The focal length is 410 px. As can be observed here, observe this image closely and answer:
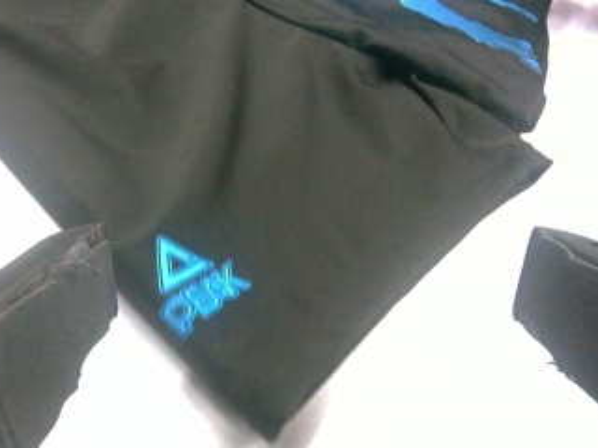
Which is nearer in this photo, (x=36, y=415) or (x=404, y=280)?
(x=36, y=415)

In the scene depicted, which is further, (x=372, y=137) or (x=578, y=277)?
(x=372, y=137)

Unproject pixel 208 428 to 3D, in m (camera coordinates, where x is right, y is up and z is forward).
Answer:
(-0.028, -0.063, 0.122)

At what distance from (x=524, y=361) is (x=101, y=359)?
15.6cm

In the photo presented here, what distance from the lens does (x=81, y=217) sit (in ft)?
0.48

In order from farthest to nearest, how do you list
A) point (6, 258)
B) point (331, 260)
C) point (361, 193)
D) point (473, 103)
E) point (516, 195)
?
point (473, 103)
point (516, 195)
point (361, 193)
point (331, 260)
point (6, 258)

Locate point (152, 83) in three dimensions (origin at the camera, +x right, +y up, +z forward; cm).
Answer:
(-7.0, 6.8, 19.0)

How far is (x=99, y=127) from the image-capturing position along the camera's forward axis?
0.17m

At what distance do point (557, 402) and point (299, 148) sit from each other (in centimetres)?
14.6

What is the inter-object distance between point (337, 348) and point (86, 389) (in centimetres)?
8.3

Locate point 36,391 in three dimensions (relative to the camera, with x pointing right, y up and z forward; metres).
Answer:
(-0.041, -0.026, 0.061)

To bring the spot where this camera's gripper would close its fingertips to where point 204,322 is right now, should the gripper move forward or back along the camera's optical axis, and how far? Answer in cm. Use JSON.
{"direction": "forward", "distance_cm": 2.2}

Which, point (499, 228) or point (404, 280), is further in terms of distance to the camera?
point (499, 228)

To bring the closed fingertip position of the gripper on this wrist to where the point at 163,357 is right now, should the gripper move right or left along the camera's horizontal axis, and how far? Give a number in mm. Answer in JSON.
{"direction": "left", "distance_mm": 47}

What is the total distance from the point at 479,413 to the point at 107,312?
132 millimetres

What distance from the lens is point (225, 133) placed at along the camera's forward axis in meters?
0.19

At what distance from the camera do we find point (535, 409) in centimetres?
15.4

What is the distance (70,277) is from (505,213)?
0.20 meters

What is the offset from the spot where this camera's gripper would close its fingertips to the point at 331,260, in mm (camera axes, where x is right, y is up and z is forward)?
(10, -7, 52)

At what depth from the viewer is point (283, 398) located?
0.13m

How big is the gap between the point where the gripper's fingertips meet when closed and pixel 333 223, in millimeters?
63

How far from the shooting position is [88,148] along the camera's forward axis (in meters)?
0.16

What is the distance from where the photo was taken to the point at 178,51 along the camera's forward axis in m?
0.21

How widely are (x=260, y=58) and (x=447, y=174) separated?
0.381ft

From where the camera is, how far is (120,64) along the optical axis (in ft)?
0.63

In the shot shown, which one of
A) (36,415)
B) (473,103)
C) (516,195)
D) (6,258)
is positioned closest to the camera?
(36,415)

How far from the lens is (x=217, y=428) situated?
0.12m
